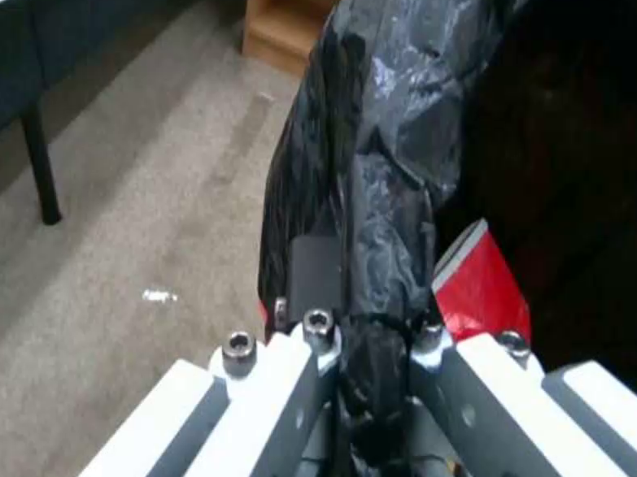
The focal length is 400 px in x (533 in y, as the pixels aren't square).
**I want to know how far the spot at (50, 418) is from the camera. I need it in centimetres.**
46.8 cm

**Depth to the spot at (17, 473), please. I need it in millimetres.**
430 mm

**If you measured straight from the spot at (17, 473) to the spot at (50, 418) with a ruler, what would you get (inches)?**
2.0 in

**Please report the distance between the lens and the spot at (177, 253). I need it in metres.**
0.654 m

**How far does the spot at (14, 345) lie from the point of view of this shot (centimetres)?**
50.0 cm

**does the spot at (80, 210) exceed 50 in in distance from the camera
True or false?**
False

